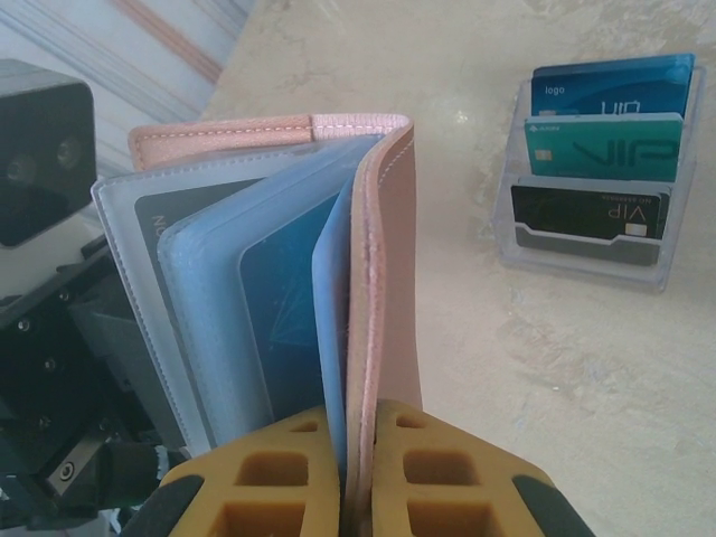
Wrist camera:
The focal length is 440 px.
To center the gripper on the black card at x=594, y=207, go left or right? I'd say right.
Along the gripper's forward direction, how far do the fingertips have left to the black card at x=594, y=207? 19.0 cm.
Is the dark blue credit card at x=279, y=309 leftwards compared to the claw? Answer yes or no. Yes
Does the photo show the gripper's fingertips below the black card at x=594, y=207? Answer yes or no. Yes.
